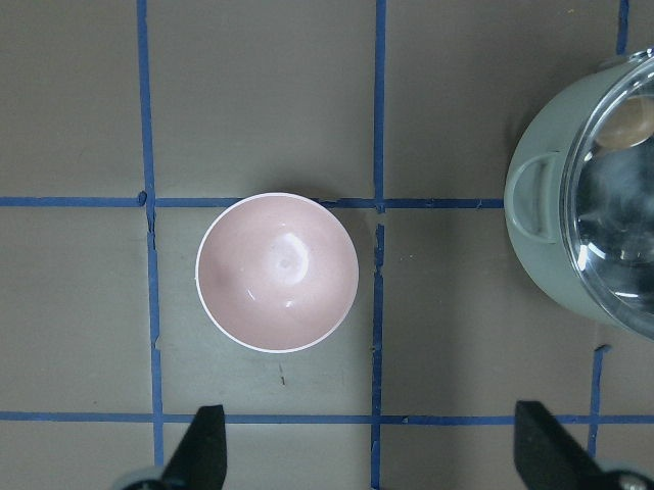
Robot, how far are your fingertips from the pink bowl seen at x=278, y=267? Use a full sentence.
The gap between the jaw tips and the pink bowl is about 0.334m.

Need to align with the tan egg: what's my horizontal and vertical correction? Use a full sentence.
The in-plane displacement between the gripper axis and the tan egg amounts to 0.248m right and 0.135m up.

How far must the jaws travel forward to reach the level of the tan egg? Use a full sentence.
The gripper's remaining advance to be level with the tan egg is 0.265m.

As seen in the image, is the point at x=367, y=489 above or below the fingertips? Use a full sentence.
The point at x=367, y=489 appears below the fingertips in the image.

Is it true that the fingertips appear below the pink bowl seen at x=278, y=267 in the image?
Yes.

